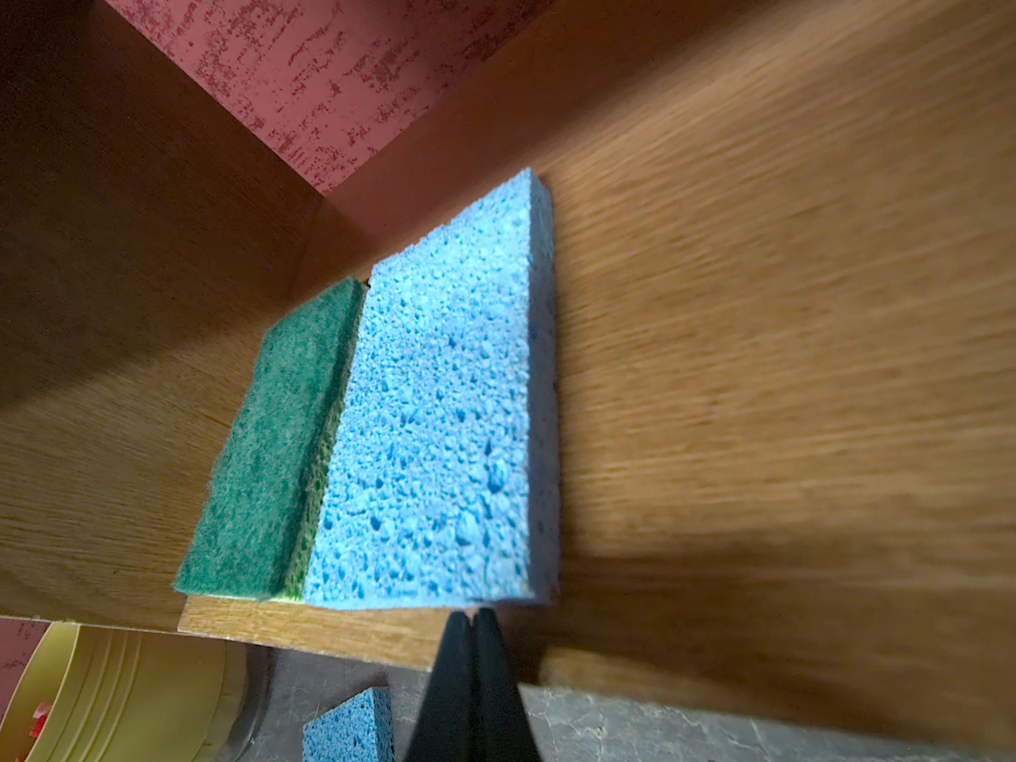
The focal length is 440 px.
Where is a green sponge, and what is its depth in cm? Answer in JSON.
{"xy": [259, 522], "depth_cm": 14.8}
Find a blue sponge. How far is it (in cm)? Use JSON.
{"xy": [439, 522], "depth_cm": 10.4}
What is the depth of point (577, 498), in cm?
10.0
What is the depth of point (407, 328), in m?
0.145
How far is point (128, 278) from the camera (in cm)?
20.7
